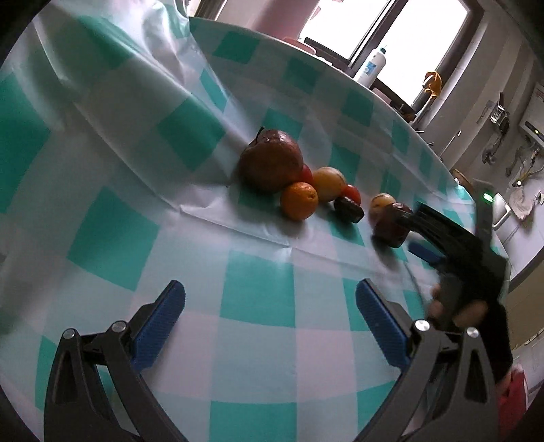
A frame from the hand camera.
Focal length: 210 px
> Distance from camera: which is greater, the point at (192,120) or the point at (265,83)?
The point at (265,83).
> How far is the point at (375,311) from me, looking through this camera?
Around 3.3 inches.
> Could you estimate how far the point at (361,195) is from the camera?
Around 12.6 inches.
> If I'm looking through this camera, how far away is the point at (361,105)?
Around 11.8 inches.
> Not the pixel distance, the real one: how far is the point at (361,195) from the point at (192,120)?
Around 10.8 inches.
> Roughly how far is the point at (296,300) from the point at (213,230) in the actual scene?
Around 3.5 inches.
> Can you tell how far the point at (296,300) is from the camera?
Around 6.3 inches.
